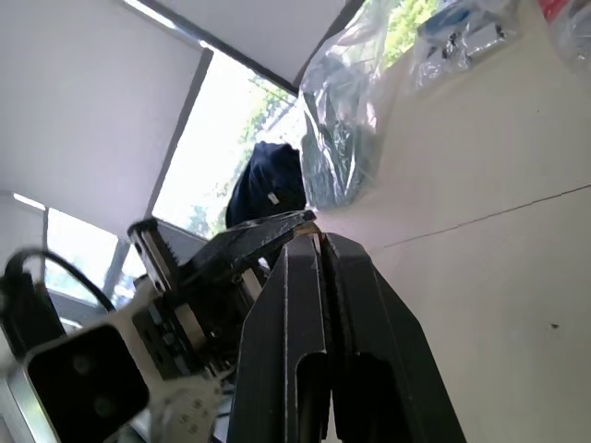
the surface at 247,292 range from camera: 16.8 centimeters.
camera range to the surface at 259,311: 6.8 centimeters.
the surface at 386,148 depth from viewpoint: 52.6 centimeters.
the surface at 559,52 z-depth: 31.1 centimeters.
